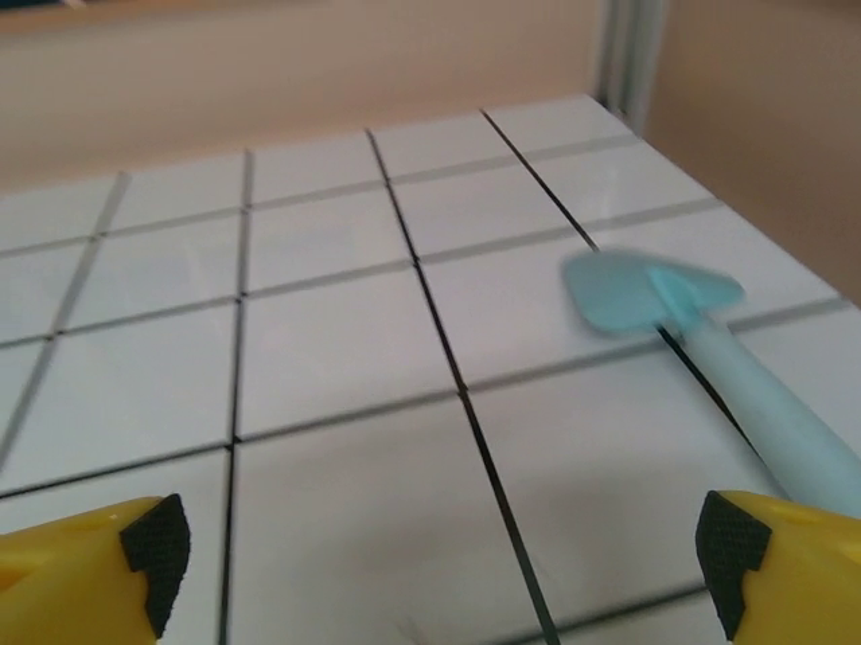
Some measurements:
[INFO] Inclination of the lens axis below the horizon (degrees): 42
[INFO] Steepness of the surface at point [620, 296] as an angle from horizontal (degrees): 22
